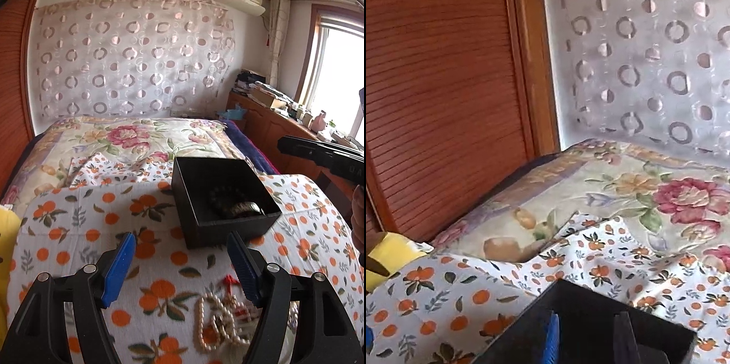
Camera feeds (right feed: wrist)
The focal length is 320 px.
Question: What is the true 3D distance from the box located at (666, 332) to the spot at pixel (602, 99), in cm?
Answer: 207.4cm

Question: the depth at the box located at (666, 332), in cm?
Answer: 19.7cm

Question: If I drew a straight line from the spot at pixel (500, 74) to the spot at pixel (646, 251), how long would it be, in cm?
Answer: 84.2cm

Question: From the spot at pixel (654, 64), how far is the spot at pixel (723, 105), in cm?
Answer: 48.0cm

Question: Please compare the spot at pixel (602, 99) and the spot at pixel (654, 64) and say which is nearer to the camera.
Answer: The spot at pixel (654, 64)

Question: The spot at pixel (684, 305) — depth, in cm?
Answer: 59.0cm

